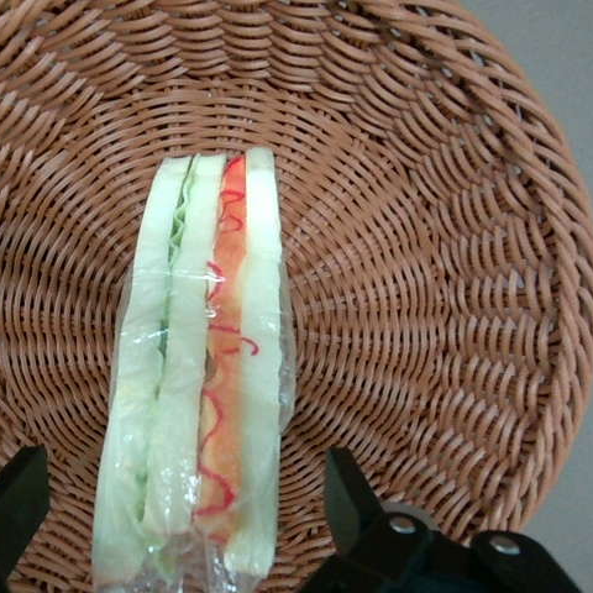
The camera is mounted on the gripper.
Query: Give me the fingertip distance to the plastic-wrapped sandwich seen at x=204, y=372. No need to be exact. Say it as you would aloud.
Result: four centimetres
